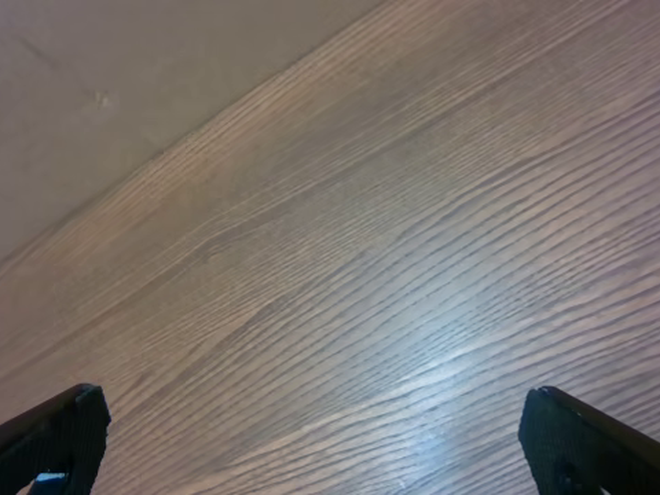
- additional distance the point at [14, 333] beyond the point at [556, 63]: 142 mm.
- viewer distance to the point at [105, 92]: 464 mm.
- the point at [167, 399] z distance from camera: 452 mm.
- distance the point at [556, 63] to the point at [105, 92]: 452 mm.
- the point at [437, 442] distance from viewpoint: 356 mm.
